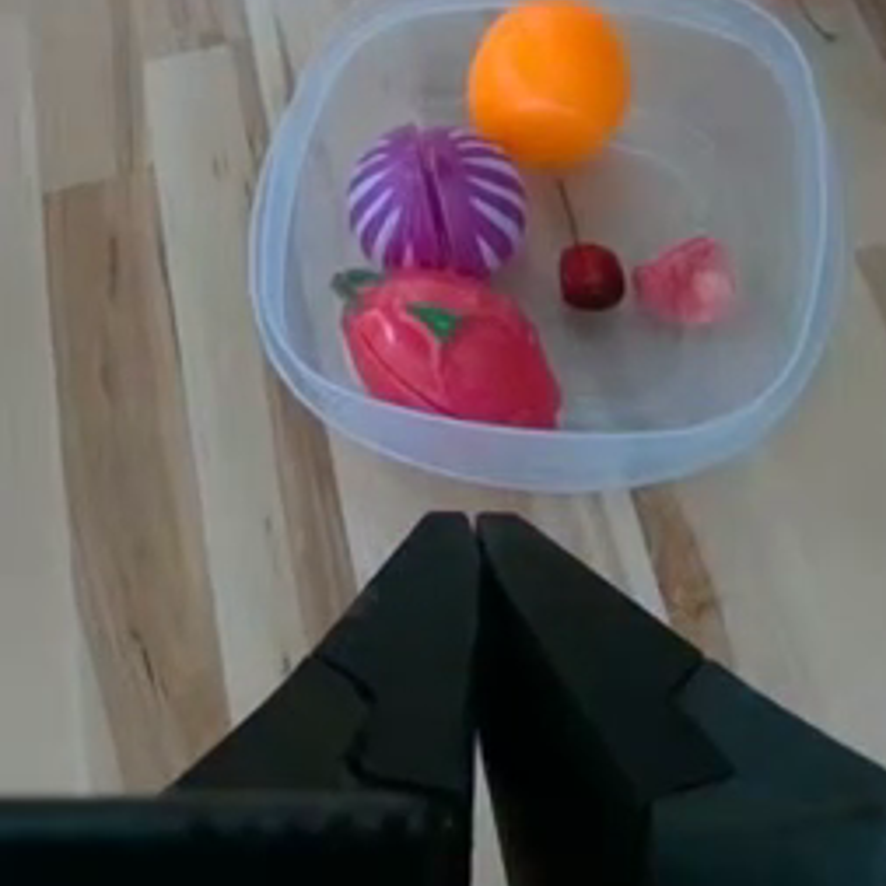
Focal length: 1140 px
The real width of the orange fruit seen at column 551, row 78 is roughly 5.2 centimeters.
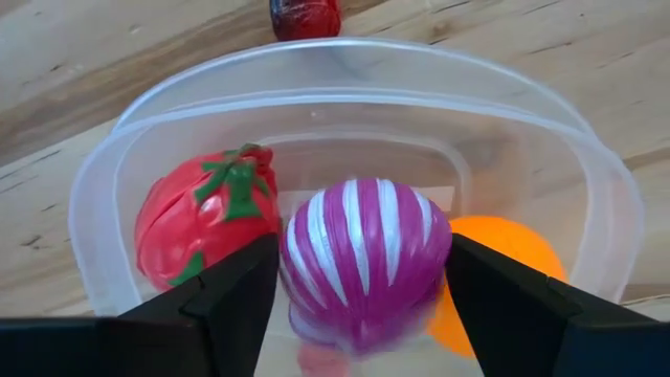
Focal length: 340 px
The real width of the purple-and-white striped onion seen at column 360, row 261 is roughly 4.5 centimeters.
